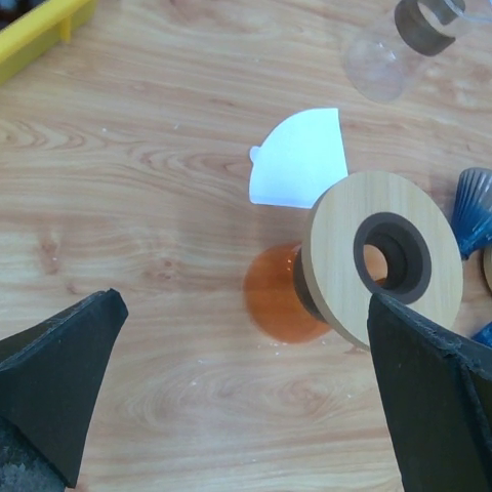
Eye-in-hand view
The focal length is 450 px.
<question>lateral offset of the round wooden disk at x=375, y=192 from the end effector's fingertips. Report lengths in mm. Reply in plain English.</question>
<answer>Relative to the jaws, the side-to-side position of the round wooden disk at x=375, y=192 is 87 millimeters to the right.</answer>
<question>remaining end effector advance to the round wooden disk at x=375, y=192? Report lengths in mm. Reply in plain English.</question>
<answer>To be level with the round wooden disk at x=375, y=192, the gripper must still advance 130 millimeters.</answer>
